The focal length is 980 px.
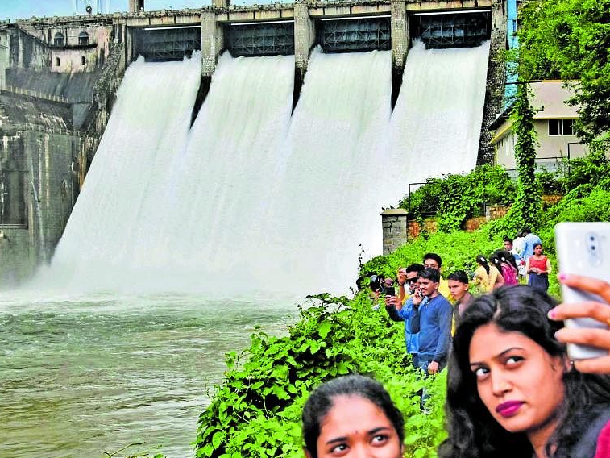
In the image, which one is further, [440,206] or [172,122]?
[172,122]

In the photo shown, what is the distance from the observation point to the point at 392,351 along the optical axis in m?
9.64

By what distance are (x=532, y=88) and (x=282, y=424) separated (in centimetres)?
2493

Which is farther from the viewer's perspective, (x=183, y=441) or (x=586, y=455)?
(x=183, y=441)

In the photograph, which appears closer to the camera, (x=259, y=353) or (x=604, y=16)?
(x=259, y=353)

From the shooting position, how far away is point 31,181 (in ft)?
116

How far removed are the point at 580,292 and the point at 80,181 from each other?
124ft

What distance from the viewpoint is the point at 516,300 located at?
2183 millimetres

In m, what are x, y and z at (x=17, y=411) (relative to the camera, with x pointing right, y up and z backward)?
(-4.27, -2.71, -14.36)

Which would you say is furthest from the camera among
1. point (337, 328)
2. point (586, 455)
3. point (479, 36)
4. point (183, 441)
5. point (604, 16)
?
point (479, 36)

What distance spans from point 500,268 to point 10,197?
2972 centimetres

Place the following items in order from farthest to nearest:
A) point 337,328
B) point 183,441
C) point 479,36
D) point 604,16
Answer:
point 479,36, point 604,16, point 183,441, point 337,328

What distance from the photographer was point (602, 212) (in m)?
20.0

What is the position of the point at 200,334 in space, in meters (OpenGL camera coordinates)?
(-2.40, -2.41, -22.32)

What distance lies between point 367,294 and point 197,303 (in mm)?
13974

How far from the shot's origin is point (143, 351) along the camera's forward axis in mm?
19804

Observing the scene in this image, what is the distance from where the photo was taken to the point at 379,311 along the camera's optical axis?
12.8m

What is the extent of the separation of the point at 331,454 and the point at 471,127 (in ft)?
106

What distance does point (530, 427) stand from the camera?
209 centimetres

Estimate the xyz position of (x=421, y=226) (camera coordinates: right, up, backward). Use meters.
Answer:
(2.98, 0.05, -25.11)

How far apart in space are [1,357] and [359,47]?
22.3m

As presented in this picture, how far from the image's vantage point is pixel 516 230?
22.3 meters

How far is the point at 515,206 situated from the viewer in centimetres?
2352
